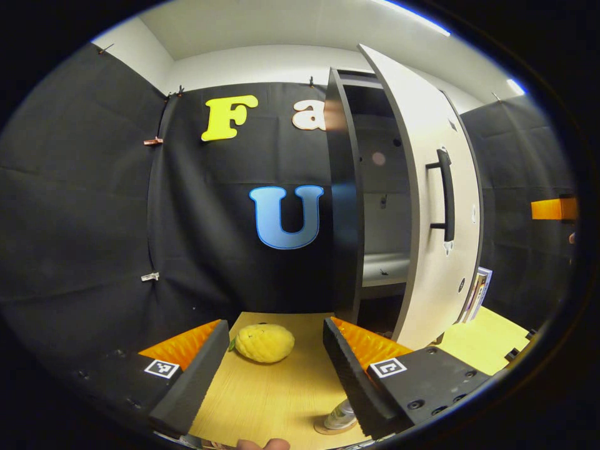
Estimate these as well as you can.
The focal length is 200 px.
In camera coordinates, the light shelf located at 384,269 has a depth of 48.8 cm.
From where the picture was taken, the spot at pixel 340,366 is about 9.2 cm away.
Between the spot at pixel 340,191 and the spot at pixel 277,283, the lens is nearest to the spot at pixel 340,191.
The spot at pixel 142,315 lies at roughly 55.6 cm from the camera.
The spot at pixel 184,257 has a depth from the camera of 78.1 cm.
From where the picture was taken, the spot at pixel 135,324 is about 50.3 cm away.
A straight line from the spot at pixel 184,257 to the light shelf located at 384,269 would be 79.9 cm long.
